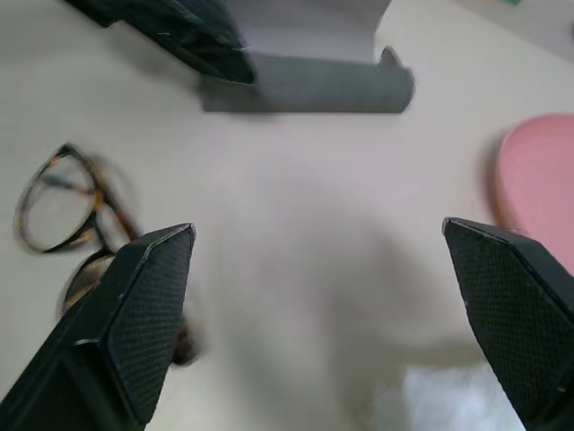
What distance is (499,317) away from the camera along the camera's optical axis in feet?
0.25

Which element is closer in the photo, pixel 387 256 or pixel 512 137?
pixel 387 256

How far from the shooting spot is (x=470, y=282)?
0.09m

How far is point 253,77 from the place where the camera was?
0.678ft

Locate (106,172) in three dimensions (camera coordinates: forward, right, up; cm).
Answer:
(19.7, -9.9, 2.4)

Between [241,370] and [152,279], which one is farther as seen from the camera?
[241,370]

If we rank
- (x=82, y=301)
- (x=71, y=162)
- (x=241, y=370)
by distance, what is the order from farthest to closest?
(x=71, y=162), (x=241, y=370), (x=82, y=301)

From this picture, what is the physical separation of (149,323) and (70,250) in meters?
0.13

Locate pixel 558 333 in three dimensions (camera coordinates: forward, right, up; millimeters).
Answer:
(60, 47, -20)

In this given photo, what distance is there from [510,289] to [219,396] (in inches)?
4.57

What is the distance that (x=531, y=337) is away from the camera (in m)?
0.07

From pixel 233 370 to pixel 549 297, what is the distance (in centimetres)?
12.1

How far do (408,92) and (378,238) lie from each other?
0.427ft

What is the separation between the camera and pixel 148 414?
6.8cm

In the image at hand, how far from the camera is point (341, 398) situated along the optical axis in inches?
5.80

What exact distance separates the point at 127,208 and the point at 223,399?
10.6 cm

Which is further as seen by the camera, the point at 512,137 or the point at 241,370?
the point at 512,137

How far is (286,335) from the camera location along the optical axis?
0.527ft

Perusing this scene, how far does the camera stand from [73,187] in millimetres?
189

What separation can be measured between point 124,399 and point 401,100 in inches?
10.21

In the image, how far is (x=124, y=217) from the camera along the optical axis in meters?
0.18

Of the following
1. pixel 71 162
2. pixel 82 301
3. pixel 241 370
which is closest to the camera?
pixel 82 301

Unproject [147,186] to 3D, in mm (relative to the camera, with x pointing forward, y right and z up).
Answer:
(195, -75, 16)
